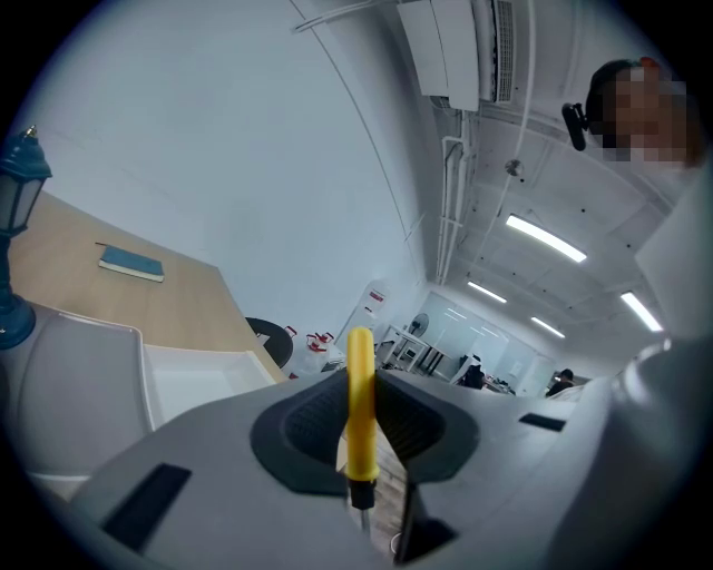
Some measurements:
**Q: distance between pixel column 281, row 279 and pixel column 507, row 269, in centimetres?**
560.2 centimetres.

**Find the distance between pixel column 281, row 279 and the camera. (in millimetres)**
1142 millimetres.

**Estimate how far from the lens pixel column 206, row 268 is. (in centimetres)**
64.2 centimetres.

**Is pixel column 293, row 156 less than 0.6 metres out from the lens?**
No.

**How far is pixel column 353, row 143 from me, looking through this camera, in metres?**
1.041 metres.

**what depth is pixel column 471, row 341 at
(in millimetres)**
4558 millimetres.

